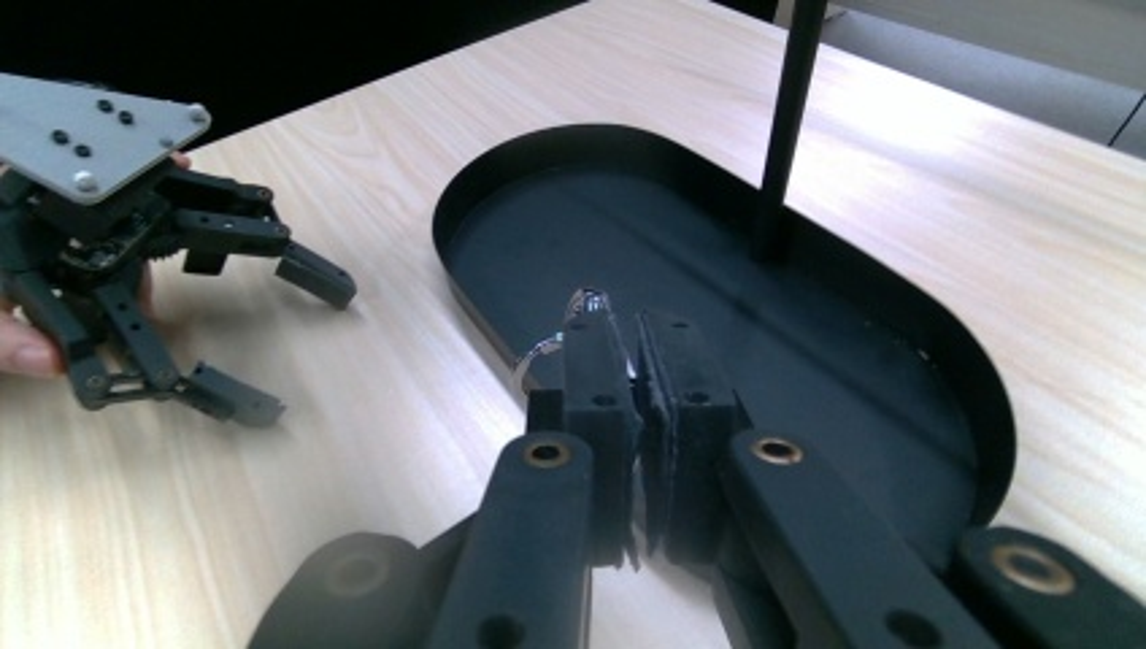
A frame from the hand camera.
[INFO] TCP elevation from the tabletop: 5.2 inches
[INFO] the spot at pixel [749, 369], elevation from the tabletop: 0.0 inches
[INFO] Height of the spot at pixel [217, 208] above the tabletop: 2.4 inches
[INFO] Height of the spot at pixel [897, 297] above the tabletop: 0.9 inches
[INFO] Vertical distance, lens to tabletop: 8.7 inches
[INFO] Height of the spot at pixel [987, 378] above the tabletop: 1.1 inches
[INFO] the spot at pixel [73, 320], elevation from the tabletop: 2.8 inches
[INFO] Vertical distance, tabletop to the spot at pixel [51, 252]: 3.4 inches
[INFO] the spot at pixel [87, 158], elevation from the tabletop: 4.7 inches
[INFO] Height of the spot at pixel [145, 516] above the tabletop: 0.0 inches
